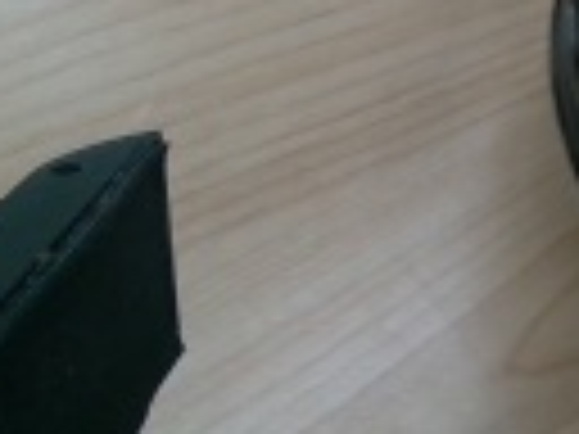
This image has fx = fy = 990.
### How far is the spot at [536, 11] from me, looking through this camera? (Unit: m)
About 0.212m.

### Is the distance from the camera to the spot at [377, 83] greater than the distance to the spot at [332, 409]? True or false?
True.

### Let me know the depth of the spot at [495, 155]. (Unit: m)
About 0.188m.

